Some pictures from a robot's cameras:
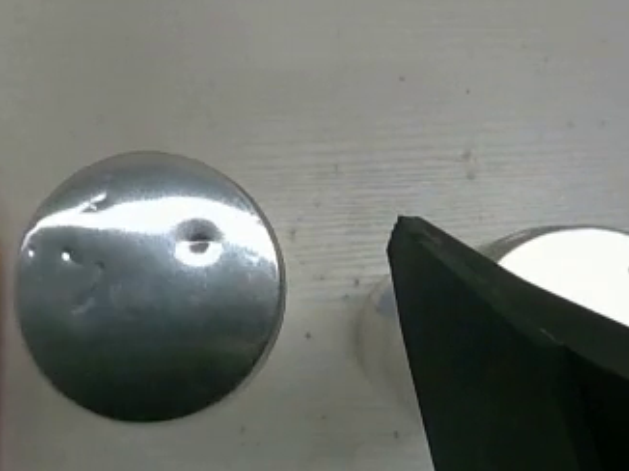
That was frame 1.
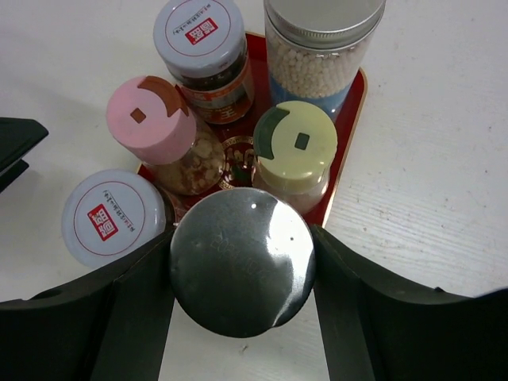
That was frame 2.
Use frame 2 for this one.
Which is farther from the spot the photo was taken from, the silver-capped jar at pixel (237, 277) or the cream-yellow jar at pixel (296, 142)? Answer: the cream-yellow jar
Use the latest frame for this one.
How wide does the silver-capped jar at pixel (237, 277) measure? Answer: 2.1 inches
